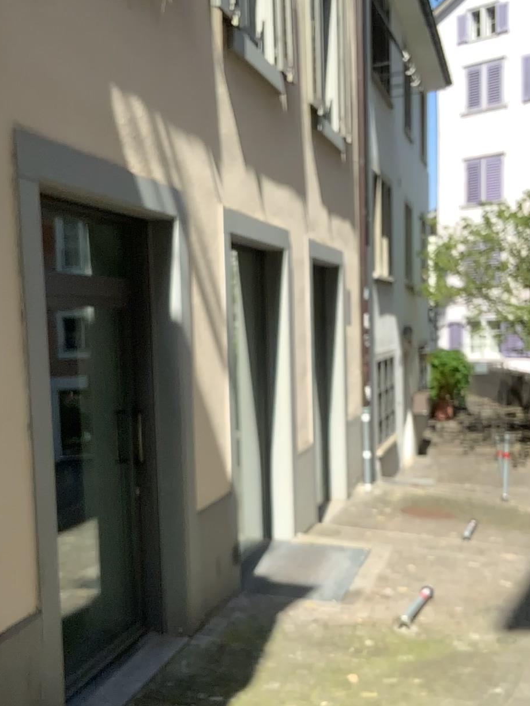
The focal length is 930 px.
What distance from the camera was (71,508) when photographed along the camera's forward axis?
4846 mm

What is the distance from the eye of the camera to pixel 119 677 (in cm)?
477

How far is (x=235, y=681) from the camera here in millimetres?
4722

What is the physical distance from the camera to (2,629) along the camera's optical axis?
3.46 metres

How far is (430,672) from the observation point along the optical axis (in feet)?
15.7

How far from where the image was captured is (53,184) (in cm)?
404

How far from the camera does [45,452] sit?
390 centimetres

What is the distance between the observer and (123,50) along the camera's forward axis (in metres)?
4.76

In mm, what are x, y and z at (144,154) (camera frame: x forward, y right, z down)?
(5001, -634, -1046)

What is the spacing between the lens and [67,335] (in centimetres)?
479
